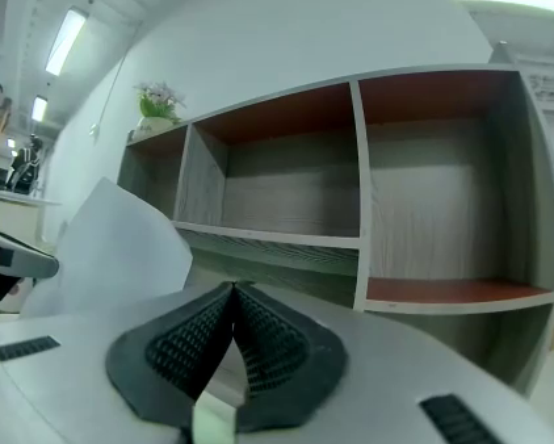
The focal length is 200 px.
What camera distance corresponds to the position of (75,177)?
110.0 centimetres

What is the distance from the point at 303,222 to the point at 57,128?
4.757m

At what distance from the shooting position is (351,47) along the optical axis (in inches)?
13.67

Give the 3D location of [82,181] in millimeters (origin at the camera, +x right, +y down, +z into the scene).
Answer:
(-1404, -228, 999)

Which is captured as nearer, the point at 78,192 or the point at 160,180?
the point at 160,180

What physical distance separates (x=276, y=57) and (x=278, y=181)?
35.8 centimetres

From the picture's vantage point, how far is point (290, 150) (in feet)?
1.286

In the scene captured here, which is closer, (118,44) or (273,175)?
(273,175)

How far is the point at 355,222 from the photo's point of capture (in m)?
0.342

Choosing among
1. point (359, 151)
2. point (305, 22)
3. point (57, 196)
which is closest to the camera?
point (359, 151)

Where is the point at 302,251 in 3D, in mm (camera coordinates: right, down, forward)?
(45, 53, 362)

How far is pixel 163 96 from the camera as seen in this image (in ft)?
1.389

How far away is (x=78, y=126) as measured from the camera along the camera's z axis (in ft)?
4.432

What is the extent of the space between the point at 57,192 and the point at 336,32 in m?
2.923

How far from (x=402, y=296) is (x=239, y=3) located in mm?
1046

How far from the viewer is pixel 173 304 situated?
0.247ft

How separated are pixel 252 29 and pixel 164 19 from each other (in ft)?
3.575

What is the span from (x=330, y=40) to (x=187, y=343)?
595 millimetres

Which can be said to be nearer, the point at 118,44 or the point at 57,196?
the point at 118,44

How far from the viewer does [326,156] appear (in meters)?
0.364

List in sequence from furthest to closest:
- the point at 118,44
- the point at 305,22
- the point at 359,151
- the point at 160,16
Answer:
the point at 118,44
the point at 160,16
the point at 305,22
the point at 359,151

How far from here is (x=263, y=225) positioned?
411 millimetres

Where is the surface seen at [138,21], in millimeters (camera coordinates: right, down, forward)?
(-1296, -1941, 1011)
